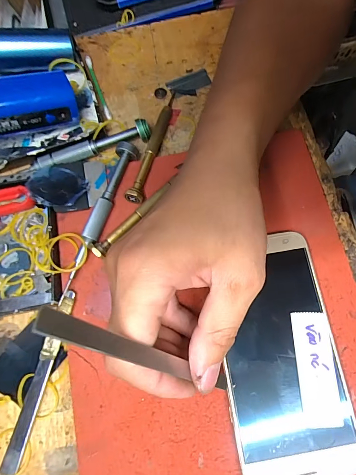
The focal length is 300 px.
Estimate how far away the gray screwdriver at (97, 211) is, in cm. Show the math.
Opposite edges: (133, 145), (62, 297)
Actual size across the view ≈ 12.2 cm
Size in the image = √((133 − 62)² + (297 − 145)²) = 168 px
Distance from the camera = focal length × actual size ÷ size in the image = 300 × 12.2 ÷ 168 = 21.8 cm
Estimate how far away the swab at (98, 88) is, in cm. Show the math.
Opposite edges: (86, 55), (108, 120)
Actual size across the view ≈ 5.9 cm
Size in the image = √((108 − 86)² + (120 − 55)²) = 69 px
Distance from the camera = focal length × actual size ÷ size in the image = 300 × 5.9 ÷ 69 = 25.7 cm
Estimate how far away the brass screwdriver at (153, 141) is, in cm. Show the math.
Opposite edges: (175, 95), (130, 202)
Actual size across the view ≈ 9.3 cm
Size in the image = √((175 − 130)² + (202 − 95)²) = 116 px
Distance from the camera = focal length × actual size ÷ size in the image = 300 × 9.3 ÷ 116 = 24.1 cm
